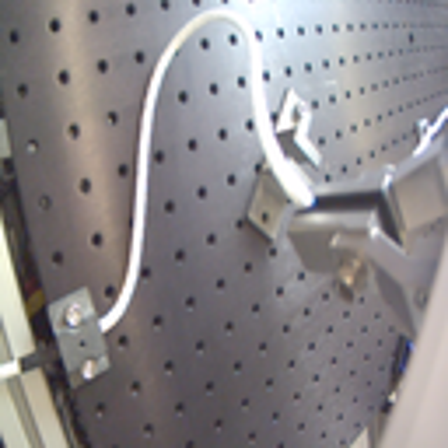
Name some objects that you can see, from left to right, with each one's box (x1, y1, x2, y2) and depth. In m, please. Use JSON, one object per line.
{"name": "metal bracket", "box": [49, 287, 108, 388], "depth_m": 0.183}
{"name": "metal bracket", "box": [248, 91, 322, 242], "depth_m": 0.275}

